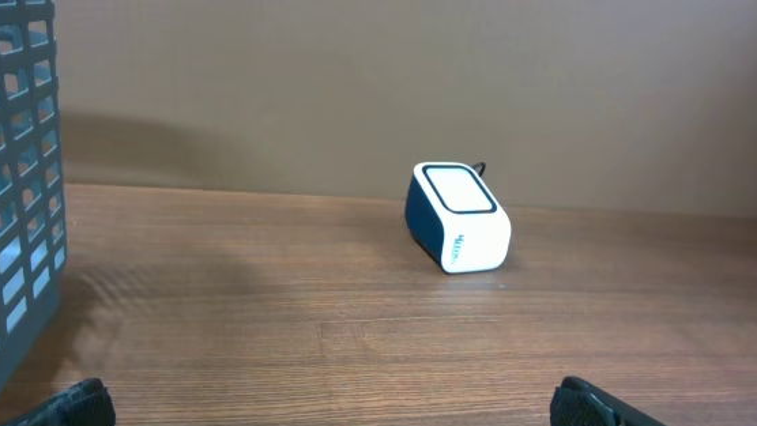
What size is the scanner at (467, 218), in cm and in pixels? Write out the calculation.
Actual size ≈ 12.0 cm
Endpoints: (405, 218), (508, 218)
Size in the image = 508 − 405 = 103 px
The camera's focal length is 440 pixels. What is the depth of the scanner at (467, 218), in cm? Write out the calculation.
Distance from the camera = focal length × actual size / size in the image = 440 × 12.0 / 103 = 51.3 cm
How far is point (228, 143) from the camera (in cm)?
58.7
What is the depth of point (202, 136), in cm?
57.8
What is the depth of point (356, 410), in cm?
31.4
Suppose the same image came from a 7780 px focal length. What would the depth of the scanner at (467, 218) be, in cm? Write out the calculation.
Distance from the camera = focal length × actual size / size in the image = 7780 × 12.0 / 103 = 906.4 cm
